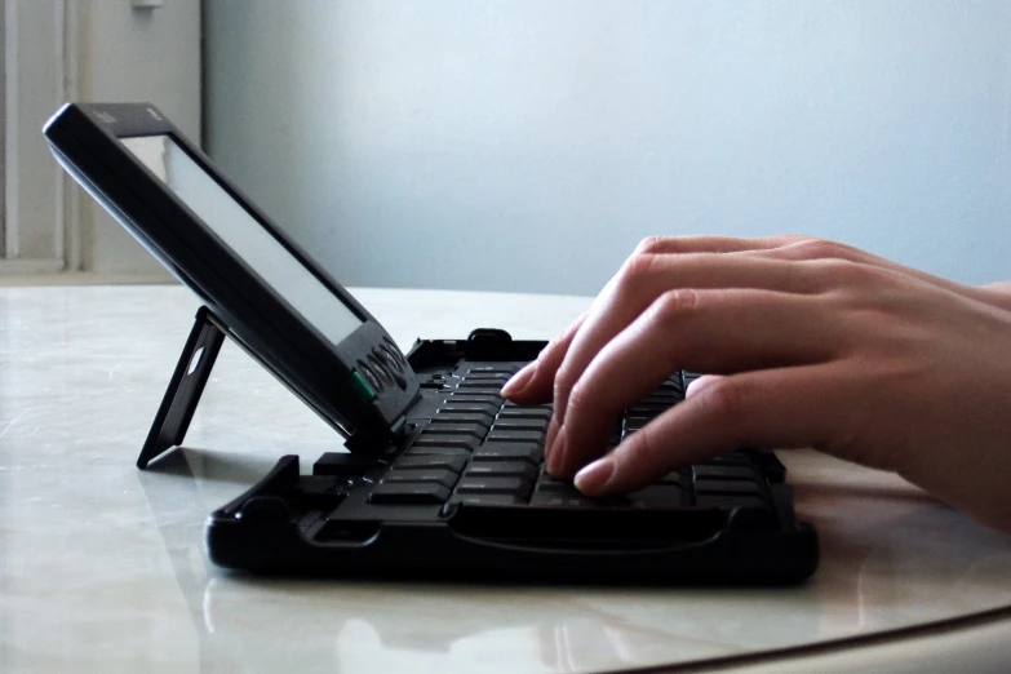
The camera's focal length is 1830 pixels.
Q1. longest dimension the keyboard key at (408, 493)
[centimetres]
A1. around 1.7 cm

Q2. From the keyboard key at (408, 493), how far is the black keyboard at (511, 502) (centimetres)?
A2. around 2.2 cm

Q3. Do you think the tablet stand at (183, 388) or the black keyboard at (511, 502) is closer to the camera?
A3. the black keyboard

